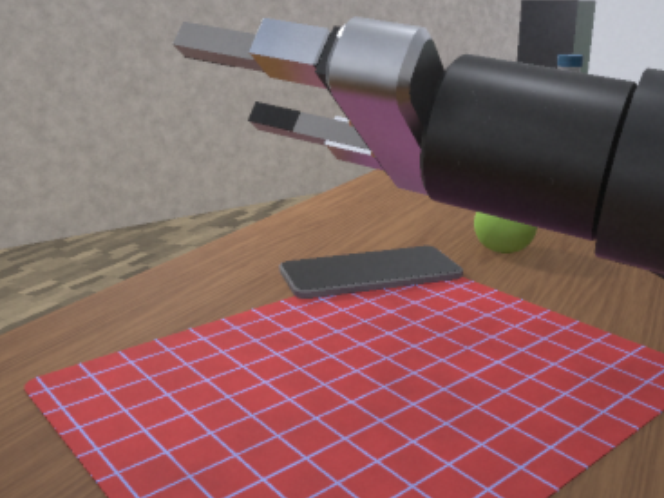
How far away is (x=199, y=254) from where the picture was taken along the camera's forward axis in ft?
2.22

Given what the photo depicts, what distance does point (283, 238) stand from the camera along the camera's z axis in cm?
72.1

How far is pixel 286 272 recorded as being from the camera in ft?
1.98

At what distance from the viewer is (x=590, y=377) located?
1.450 feet

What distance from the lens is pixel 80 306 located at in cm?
56.4

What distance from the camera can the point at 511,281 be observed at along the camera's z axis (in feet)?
1.98

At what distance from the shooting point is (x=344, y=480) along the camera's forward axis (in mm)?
352

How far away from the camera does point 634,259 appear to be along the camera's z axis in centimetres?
26.6

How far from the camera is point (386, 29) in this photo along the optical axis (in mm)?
269
